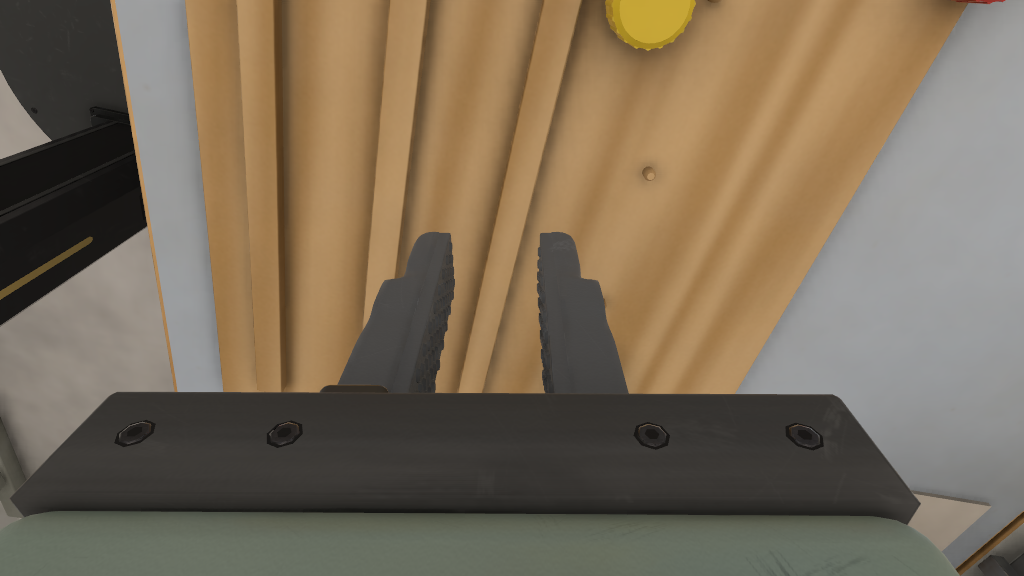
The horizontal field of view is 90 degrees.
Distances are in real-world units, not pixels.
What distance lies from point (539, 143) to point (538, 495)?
174 millimetres

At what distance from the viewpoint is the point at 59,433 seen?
1.450m

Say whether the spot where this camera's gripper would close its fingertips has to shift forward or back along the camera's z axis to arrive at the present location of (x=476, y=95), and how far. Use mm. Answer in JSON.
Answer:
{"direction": "forward", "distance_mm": 49}

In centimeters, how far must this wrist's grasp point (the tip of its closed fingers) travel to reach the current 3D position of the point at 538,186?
8.0

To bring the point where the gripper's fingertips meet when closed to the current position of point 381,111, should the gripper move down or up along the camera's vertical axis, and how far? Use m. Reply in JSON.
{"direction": "up", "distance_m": 0.063}

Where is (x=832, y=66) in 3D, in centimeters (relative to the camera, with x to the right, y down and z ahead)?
(12.8, -8.8, 20.5)

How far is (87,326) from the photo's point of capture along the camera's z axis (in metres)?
1.255

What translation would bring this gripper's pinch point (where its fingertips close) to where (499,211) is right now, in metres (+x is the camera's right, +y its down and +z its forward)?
(-0.001, -0.025, 0.067)

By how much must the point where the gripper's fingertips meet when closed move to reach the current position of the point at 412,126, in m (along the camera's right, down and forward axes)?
(-0.036, -0.058, 0.048)

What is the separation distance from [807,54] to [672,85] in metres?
0.052

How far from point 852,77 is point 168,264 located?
0.328 m

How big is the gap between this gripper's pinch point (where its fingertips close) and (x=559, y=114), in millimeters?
86

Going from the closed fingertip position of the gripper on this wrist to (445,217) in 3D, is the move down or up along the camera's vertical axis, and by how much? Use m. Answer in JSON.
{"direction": "up", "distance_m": 0.024}

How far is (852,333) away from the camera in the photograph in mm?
284

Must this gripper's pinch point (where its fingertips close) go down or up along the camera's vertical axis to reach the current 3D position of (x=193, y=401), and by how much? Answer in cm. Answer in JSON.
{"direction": "down", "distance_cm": 2.6}

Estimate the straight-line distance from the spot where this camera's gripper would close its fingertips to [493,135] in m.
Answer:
0.080

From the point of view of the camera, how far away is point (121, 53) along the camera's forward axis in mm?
214

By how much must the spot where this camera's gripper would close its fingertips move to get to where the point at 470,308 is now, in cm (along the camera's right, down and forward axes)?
(-1.6, 1.9, 10.4)

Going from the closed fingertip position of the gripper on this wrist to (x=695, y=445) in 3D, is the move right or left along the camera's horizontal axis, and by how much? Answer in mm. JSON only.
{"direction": "right", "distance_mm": 30}

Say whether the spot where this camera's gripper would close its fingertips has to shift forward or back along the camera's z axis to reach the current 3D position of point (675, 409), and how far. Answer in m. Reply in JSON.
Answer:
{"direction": "back", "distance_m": 0.089}
